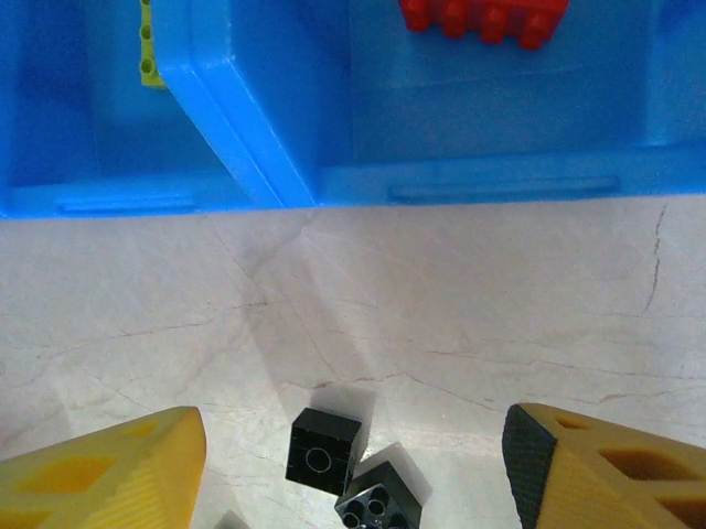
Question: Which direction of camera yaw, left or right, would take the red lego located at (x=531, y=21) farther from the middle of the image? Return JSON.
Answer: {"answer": "left"}

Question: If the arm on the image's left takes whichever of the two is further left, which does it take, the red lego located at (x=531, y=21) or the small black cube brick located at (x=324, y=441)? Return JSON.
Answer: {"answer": "the small black cube brick"}

